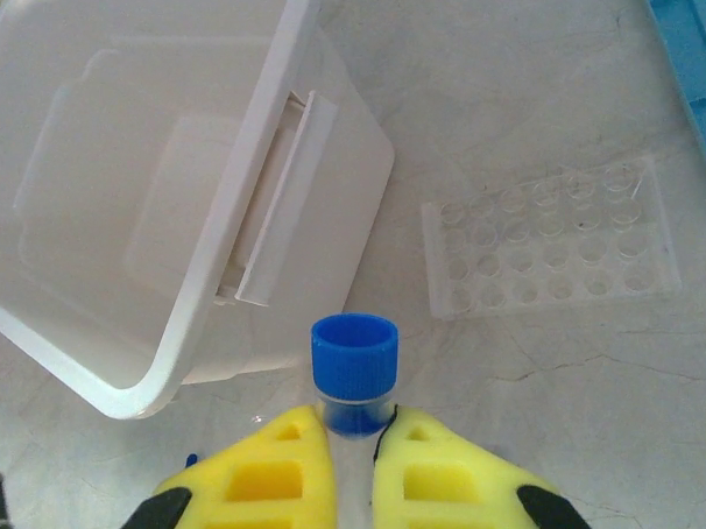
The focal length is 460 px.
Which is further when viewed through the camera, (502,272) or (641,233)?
(502,272)

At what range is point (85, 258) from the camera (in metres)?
0.451

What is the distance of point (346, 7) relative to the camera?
41.9 centimetres

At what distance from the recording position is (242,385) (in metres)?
0.386

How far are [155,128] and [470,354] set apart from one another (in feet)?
1.279

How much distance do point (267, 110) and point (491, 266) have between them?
176mm

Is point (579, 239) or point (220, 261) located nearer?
point (220, 261)

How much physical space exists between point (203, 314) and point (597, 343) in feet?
0.733

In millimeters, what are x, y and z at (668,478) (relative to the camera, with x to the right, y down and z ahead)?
(167, 113, 243)

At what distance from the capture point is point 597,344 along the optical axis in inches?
10.68

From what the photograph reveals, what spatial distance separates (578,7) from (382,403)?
1.145 ft

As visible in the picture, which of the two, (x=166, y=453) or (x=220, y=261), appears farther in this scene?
(x=166, y=453)

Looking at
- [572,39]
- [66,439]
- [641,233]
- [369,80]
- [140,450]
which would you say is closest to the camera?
[641,233]

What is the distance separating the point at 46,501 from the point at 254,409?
0.958ft

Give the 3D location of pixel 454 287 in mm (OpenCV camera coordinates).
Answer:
(67, 15, 302)

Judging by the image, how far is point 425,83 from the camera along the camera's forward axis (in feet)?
1.191

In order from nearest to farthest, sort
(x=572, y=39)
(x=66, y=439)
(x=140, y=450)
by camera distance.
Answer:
(x=572, y=39)
(x=140, y=450)
(x=66, y=439)

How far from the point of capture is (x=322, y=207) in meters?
0.278

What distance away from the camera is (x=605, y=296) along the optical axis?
27.0 cm

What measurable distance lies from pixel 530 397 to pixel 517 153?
16.3 cm

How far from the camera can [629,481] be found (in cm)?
25.1

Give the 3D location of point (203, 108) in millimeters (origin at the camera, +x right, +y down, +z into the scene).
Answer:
(-151, -157, 459)

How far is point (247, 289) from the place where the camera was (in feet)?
0.622
